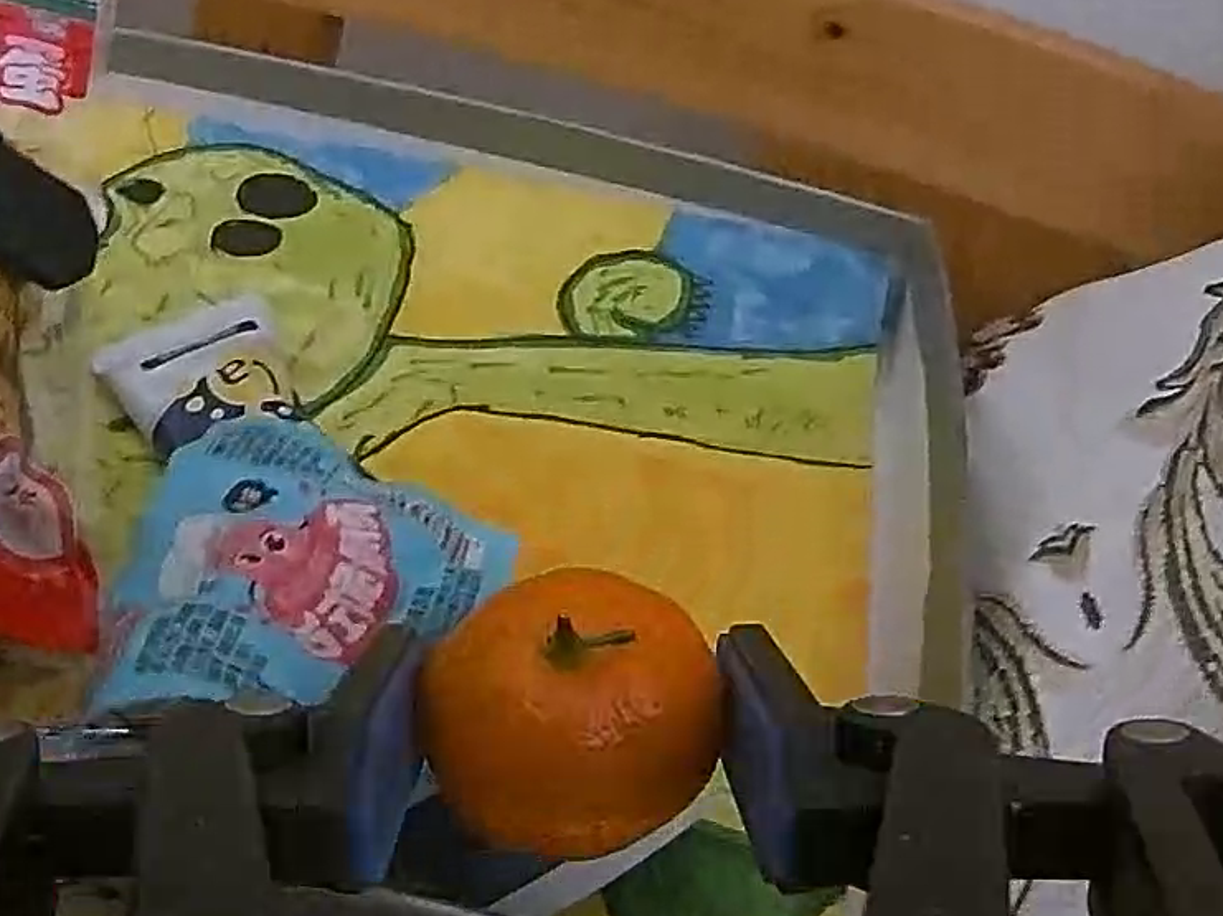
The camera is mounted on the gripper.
For the small orange at (x=571, y=707), is its width over 8 centimetres? Yes or no?
No
Camera-to-small orange at (x=571, y=707) range? Use centimeters.
~11.8 centimetres
Estimate the camera's range to the blue snack packet at (x=269, y=565). Use centimeters.
~18.8 centimetres
